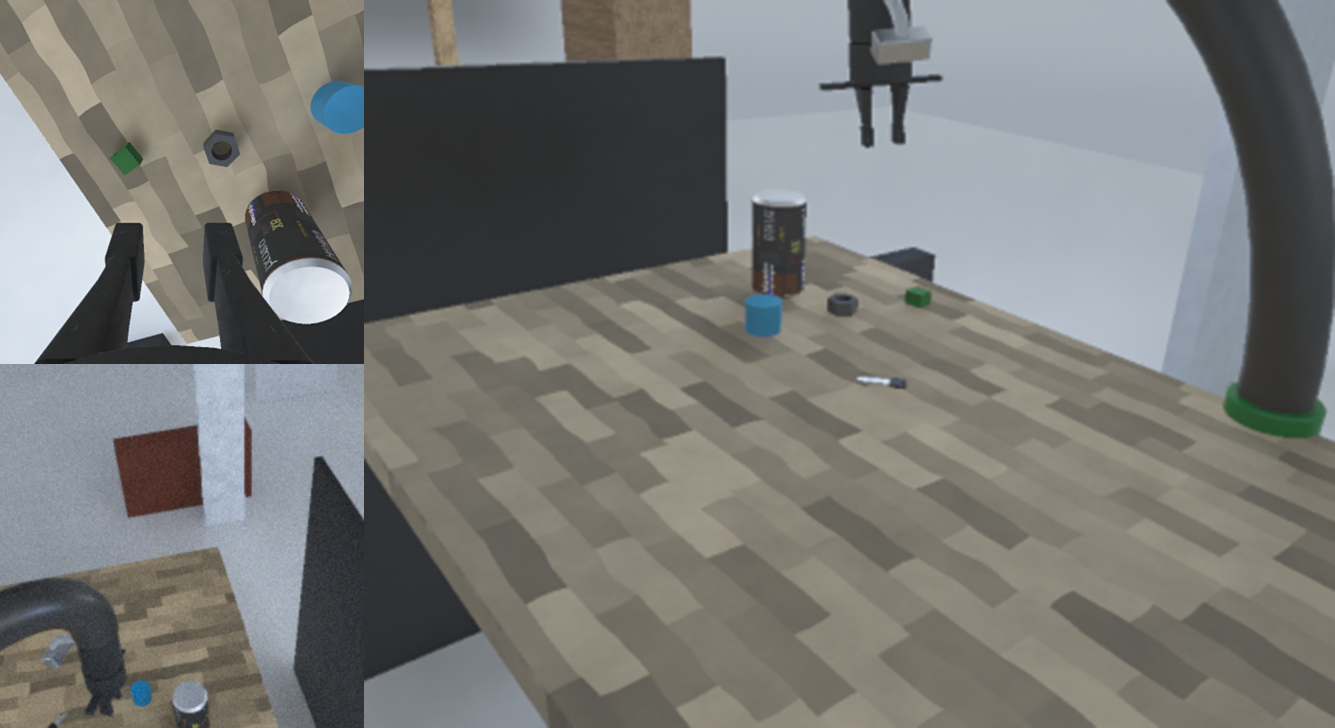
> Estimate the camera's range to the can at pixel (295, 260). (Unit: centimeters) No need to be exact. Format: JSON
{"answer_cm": 22}
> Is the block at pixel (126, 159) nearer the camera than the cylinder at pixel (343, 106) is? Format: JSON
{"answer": false}
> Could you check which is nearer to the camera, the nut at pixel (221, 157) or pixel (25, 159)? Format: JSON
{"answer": "nut at pixel (221, 157)"}
